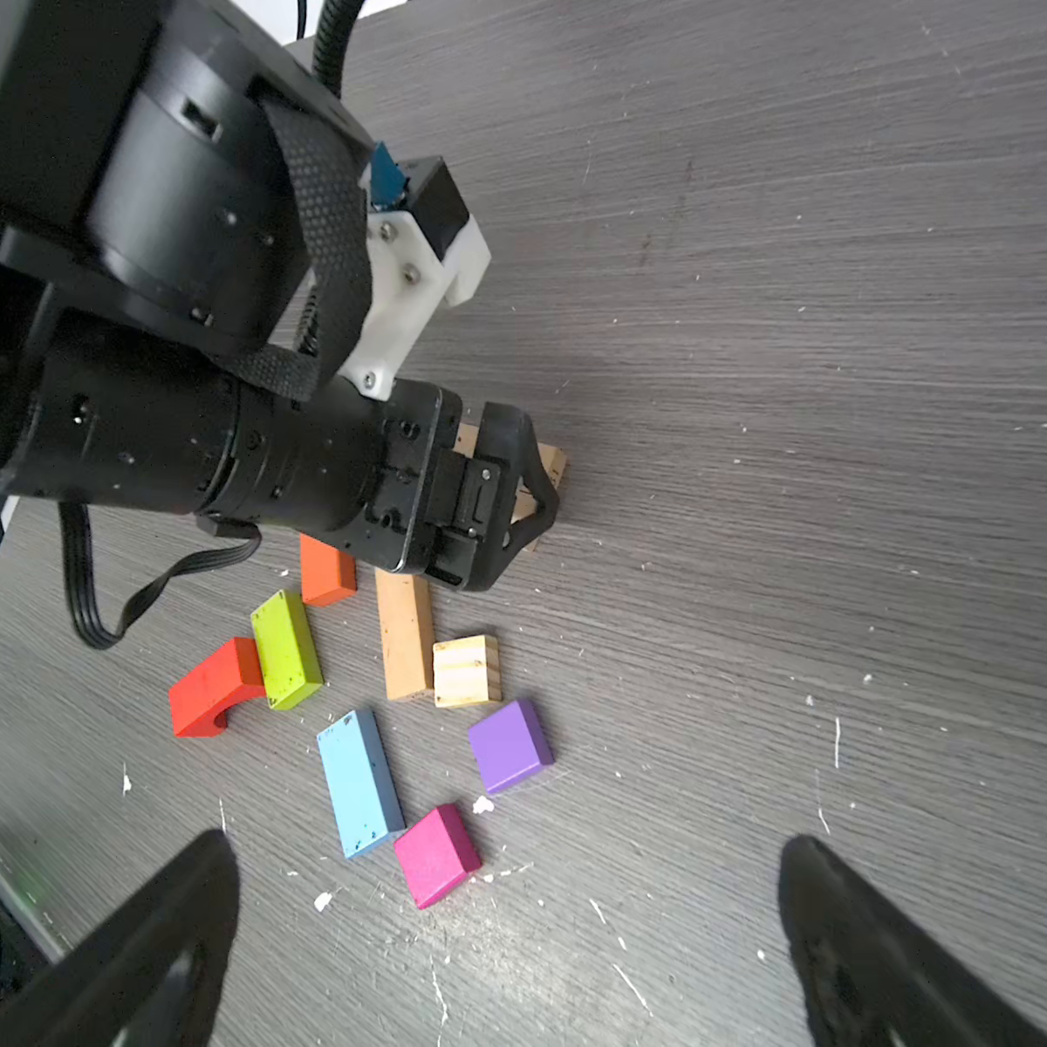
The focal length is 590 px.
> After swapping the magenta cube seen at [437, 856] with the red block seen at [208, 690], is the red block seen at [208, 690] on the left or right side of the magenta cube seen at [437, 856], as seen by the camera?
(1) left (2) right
(2)
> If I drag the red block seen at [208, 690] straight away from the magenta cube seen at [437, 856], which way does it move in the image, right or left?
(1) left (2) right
(1)
